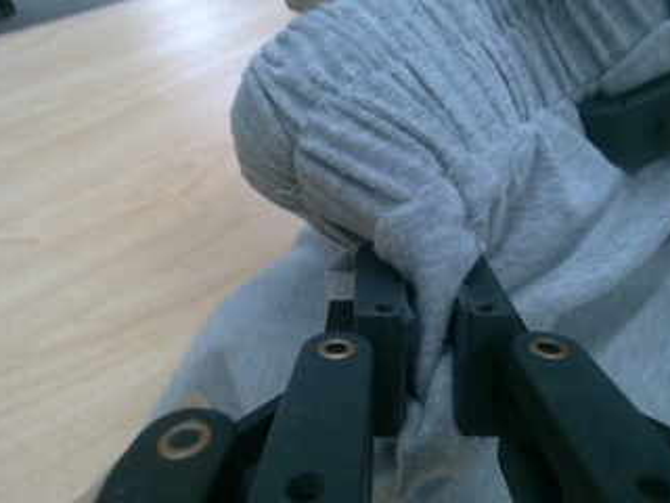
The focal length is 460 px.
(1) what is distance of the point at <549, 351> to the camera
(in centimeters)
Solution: 7.0
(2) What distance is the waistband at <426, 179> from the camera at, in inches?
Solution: 3.5
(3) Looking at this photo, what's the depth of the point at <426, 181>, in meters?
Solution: 0.089
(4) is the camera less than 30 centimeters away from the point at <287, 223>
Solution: Yes.
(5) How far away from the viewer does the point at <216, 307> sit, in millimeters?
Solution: 179
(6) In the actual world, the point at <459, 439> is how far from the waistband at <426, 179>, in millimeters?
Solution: 51
